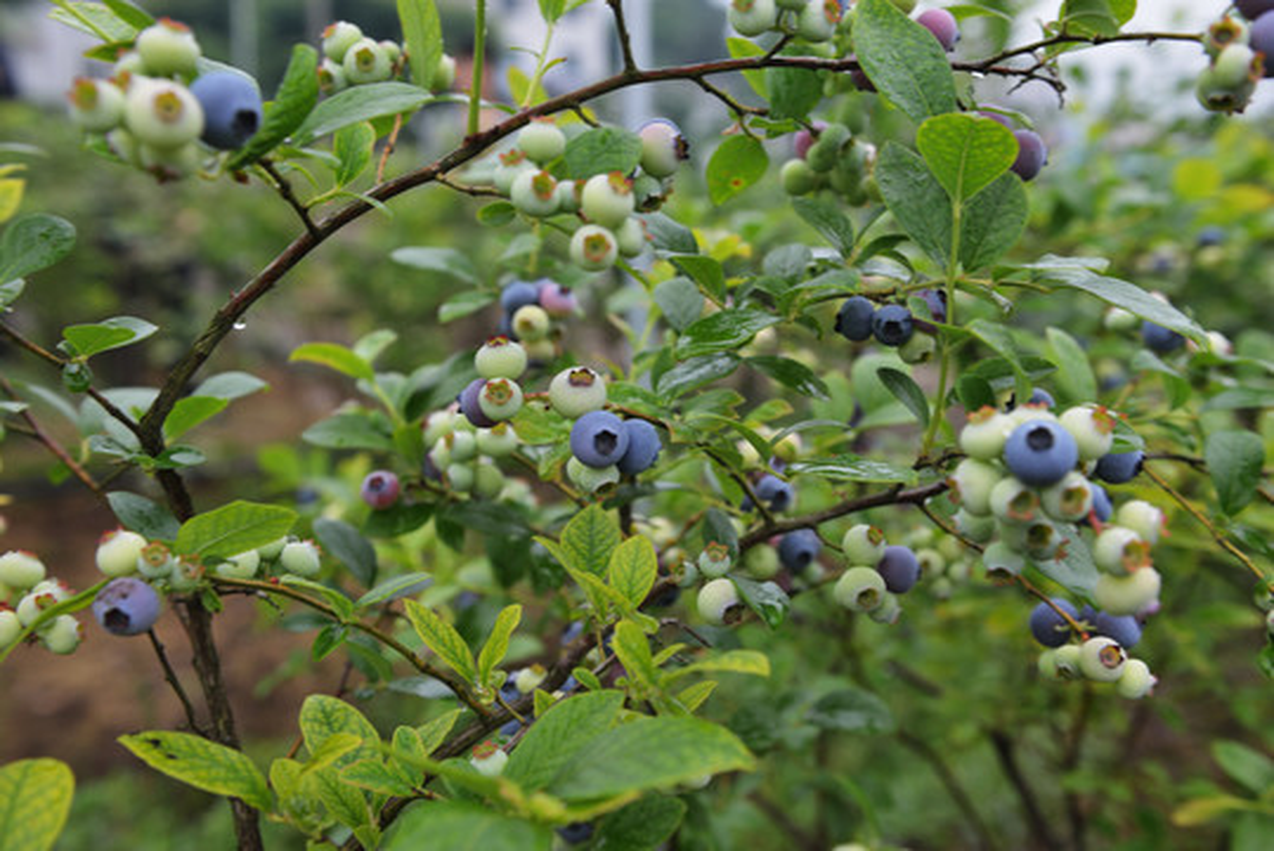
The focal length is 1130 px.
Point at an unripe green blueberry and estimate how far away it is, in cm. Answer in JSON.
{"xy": [161, 114], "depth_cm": 18.3}
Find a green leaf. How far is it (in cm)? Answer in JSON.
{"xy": [648, 757], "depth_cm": 17.5}
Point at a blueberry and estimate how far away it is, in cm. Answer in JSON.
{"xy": [228, 107], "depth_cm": 19.2}
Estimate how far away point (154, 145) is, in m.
0.185
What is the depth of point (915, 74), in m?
0.239
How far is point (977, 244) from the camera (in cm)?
25.0
